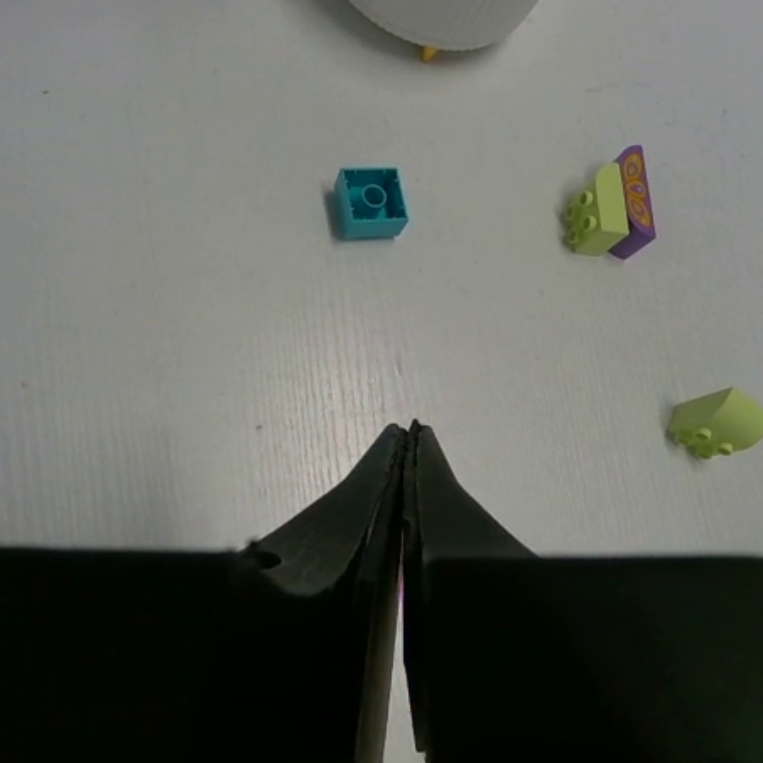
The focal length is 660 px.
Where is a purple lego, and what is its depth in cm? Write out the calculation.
Pixel: (632, 162)
Edge pixels: (632, 254), (638, 146)
Apparent size = sqrt((638 - 632)^2 + (254 - 146)^2) = 108 px
Physical size: about 6.7 cm
Distance = focal length * physical size / apparent size = 660 * 6.7 / 108 = 40.9 cm
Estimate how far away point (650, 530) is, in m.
0.374
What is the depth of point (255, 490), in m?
0.308
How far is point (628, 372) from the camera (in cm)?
39.8
